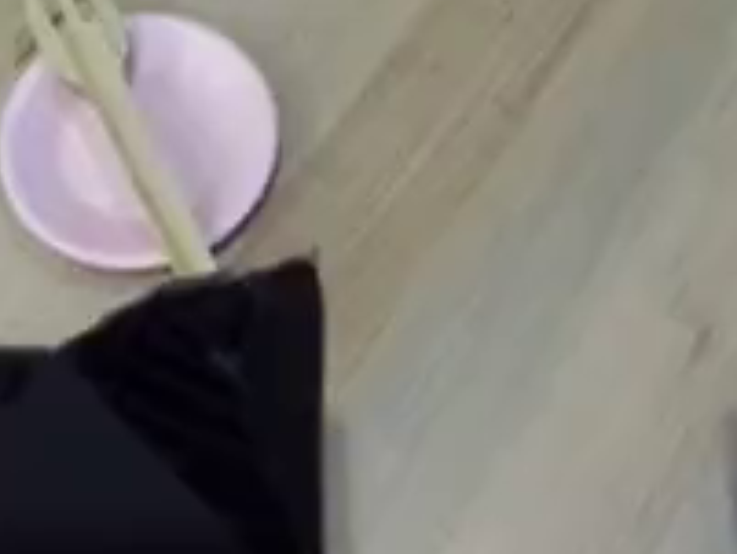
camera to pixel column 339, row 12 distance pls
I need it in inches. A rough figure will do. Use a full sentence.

In camera coordinates, pixel column 339, row 12 has a depth of 16 in.

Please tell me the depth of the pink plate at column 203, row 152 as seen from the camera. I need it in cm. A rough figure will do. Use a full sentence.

In this image, the depth of the pink plate at column 203, row 152 is roughly 38 cm.

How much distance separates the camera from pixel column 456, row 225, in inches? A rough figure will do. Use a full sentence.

The z-distance from the camera to pixel column 456, row 225 is 15 in.

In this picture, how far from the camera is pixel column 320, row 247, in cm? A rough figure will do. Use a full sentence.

Along the camera's viewing axis, pixel column 320, row 247 is 38 cm out.

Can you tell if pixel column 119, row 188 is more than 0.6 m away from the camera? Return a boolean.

False

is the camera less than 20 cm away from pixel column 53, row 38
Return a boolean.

False

